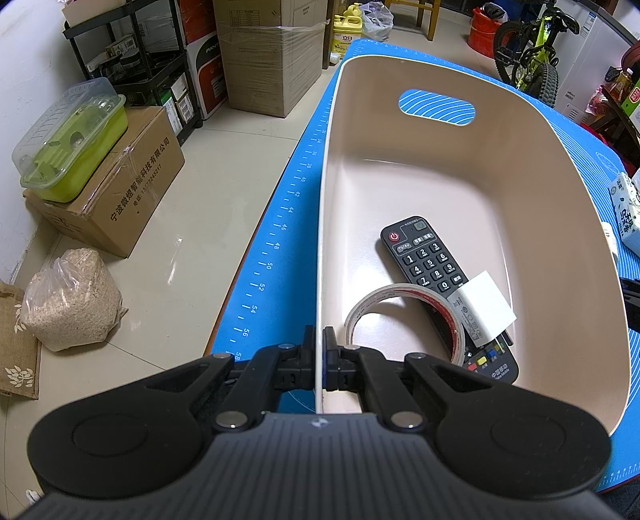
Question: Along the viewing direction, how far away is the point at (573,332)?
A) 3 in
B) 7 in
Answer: B

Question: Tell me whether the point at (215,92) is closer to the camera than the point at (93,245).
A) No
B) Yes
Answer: A

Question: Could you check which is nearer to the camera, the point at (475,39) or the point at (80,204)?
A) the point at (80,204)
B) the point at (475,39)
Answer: A

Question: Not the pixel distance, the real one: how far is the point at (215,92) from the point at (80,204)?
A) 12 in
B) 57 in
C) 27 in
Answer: C

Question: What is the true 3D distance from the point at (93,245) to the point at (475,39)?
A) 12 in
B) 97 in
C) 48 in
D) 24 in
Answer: B

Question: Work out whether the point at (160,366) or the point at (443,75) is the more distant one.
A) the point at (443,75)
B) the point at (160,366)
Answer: B

